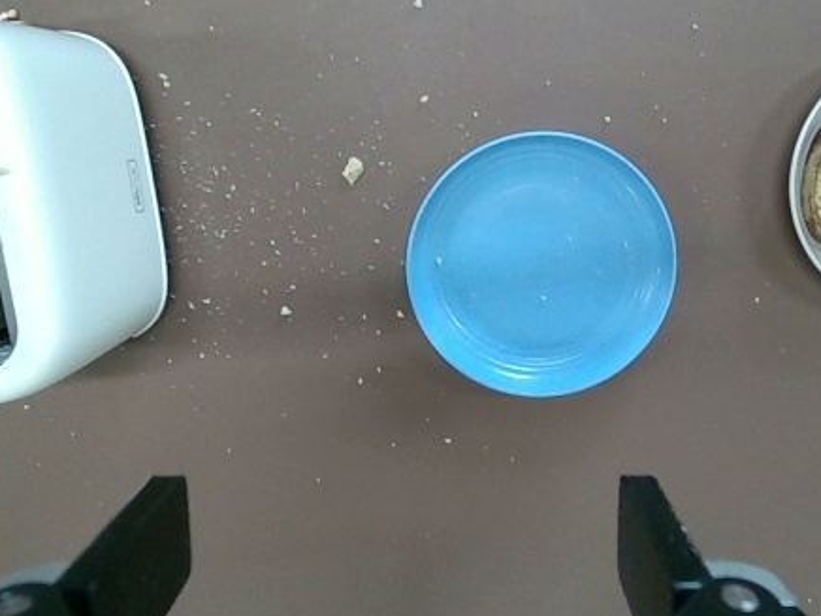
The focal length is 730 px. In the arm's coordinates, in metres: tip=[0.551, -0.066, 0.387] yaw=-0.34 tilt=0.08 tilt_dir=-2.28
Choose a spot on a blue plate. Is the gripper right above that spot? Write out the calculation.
Blue plate: at (541, 268)
Going straight down, the gripper lands at: (453, 216)
Offset right in the image ≈ 0.066 m
Offset up in the image ≈ -0.042 m
Image right, in the arm's axes = (cos(yaw), sin(yaw)) = (cos(-0.34), sin(-0.34)) = (0.943, -0.333)
Image up, in the arm's axes = (-sin(yaw), cos(yaw)) = (0.333, 0.943)
Move = offset right × image right + offset up × image up = 0.066 × (0.943, -0.333) + (-0.042) × (0.333, 0.943) = (0.048, -0.062) m
New position = tip + move = (0.551, -0.066) + (0.048, -0.062) = (0.599, -0.128) m
Distance to move = √(0.048² + (-0.062)²) = 0.078 m
Lined up (within 0.02 m)? 0.078 ≥ 0.02, so no
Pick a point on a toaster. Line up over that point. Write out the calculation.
Toaster: at (8, 127)
Going straight down, the gripper lands at: (453, 216)
Offset right in the image ≈ -0.233 m
Offset up in the image ≈ 0.078 m
Image right, in the arm's axes = (cos(yaw), sin(yaw)) = (cos(-0.34), sin(-0.34)) = (0.943, -0.333)
Image up, in the arm's axes = (-sin(yaw), cos(yaw)) = (0.333, 0.943)
Move = offset right × image right + offset up × image up = -0.233 × (0.943, -0.333) + 0.078 × (0.333, 0.943) = (-0.194, 0.151) m
New position = tip + move = (0.551, -0.066) + (-0.194, 0.151) = (0.357, 0.085) m
Distance to move = √((-0.194)² + 0.151²) = 0.246 m
Already lined up (within 0.02 m)? 0.246 ≥ 0.02, so no
